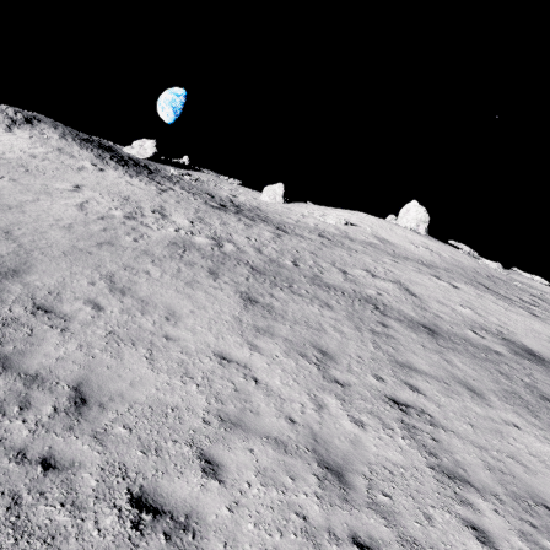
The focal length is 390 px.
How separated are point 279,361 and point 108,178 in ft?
78.5

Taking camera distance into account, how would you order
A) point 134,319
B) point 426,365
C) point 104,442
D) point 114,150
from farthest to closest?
point 114,150, point 426,365, point 134,319, point 104,442

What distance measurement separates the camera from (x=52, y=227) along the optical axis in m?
14.9

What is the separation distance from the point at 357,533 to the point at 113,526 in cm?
306

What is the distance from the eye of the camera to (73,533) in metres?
4.36

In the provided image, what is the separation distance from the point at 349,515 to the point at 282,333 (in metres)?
5.90

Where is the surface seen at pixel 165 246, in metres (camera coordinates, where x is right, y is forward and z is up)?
(-4.40, 16.41, 1.15)

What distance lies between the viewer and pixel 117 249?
1446 centimetres

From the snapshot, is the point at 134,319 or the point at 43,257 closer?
the point at 134,319

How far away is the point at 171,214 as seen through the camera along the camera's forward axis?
22.8 m

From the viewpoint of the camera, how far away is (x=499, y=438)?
8150 millimetres

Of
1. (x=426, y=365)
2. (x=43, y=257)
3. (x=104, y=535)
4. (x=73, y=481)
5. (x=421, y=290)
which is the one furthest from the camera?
(x=421, y=290)

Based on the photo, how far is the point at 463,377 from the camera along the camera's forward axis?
10.8 m

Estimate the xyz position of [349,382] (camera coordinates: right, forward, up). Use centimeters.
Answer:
(179, 915, -255)

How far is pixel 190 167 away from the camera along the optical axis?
5074 centimetres

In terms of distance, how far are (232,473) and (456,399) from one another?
20.9 ft

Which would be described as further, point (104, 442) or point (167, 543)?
point (104, 442)

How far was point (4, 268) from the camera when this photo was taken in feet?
34.8

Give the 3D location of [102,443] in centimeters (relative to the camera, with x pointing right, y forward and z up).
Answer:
(-241, 571, -239)

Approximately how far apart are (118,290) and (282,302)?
202 inches

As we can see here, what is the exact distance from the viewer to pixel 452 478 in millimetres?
6642

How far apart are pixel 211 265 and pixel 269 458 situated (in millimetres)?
10085

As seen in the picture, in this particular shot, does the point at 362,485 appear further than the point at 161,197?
No
